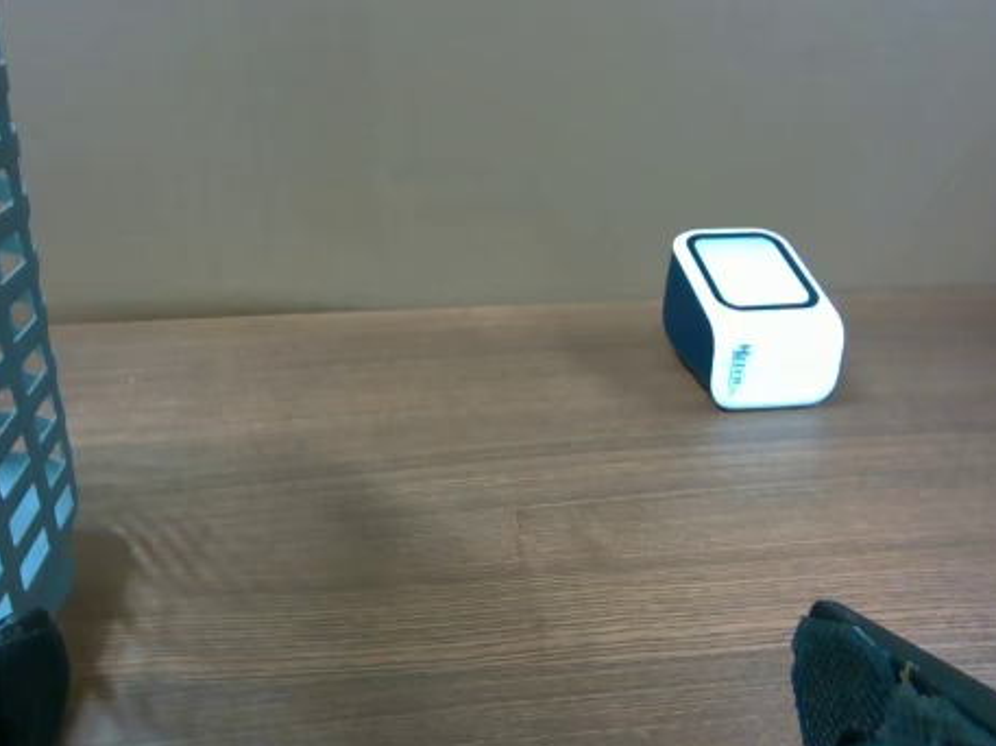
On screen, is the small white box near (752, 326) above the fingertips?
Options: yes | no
yes
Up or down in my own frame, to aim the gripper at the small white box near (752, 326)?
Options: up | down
down
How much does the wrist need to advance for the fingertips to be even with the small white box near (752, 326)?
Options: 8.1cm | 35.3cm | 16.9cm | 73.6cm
35.3cm
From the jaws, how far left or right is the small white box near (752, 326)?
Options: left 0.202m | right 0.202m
right 0.202m
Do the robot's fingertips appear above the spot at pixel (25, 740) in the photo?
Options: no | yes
yes
